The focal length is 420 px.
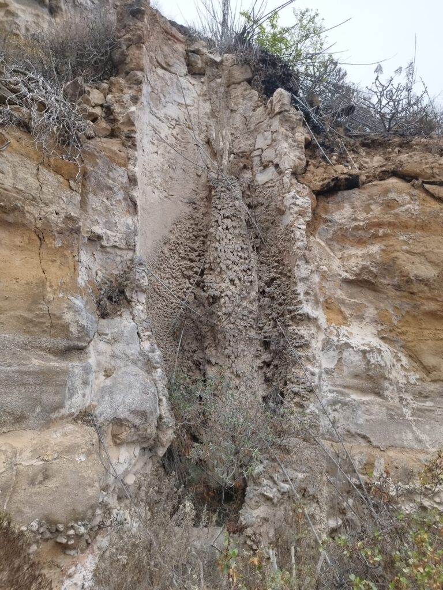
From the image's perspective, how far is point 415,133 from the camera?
4688 millimetres

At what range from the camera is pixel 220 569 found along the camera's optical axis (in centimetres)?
227

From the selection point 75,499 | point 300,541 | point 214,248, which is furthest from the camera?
point 214,248

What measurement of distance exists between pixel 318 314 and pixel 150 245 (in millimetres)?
1574

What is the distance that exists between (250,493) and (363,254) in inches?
87.0

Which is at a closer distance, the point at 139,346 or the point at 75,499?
the point at 75,499

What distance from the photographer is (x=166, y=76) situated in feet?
14.6

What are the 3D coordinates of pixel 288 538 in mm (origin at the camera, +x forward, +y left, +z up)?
(2646, -427, -1550)

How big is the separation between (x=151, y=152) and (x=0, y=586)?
3.42 m

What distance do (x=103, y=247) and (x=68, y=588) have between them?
214 cm

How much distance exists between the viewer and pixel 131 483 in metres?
2.67

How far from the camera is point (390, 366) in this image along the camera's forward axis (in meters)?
3.37

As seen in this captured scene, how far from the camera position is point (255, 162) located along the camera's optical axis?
4.27 meters

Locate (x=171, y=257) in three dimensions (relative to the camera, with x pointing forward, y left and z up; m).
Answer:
(3.80, 0.46, 0.35)

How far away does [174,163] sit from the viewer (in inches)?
163

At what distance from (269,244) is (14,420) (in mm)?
2580

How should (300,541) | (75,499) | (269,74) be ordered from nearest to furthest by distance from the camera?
(75,499)
(300,541)
(269,74)

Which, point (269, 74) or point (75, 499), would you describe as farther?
point (269, 74)

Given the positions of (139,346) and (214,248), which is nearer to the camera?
(139,346)

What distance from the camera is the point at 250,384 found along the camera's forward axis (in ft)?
11.3

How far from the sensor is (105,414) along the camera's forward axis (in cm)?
261

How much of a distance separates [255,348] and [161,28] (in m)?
3.62

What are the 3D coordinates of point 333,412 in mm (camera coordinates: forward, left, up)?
(3174, -851, -900)
